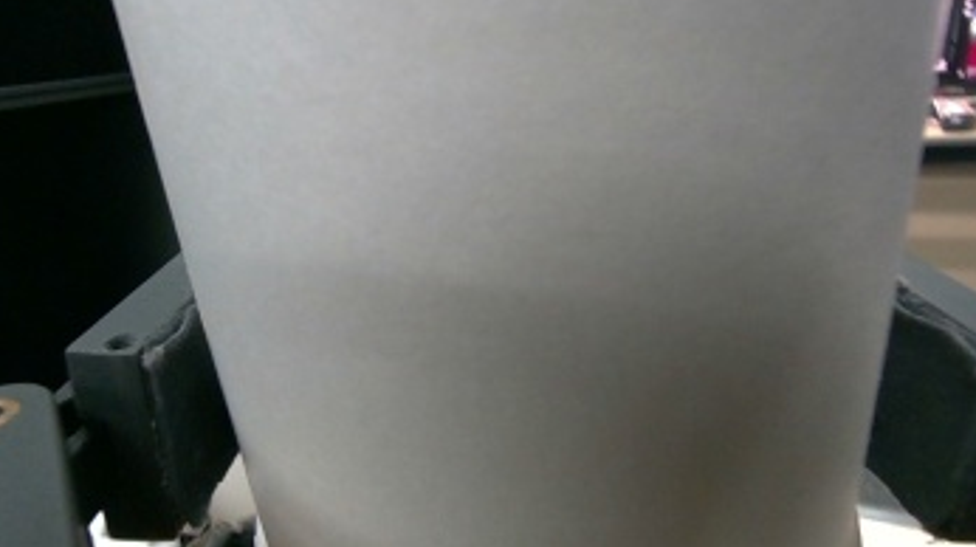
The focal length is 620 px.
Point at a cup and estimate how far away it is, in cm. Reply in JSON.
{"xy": [534, 221], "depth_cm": 4.4}
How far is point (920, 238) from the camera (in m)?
1.412
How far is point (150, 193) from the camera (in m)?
1.354
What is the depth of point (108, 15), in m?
1.265
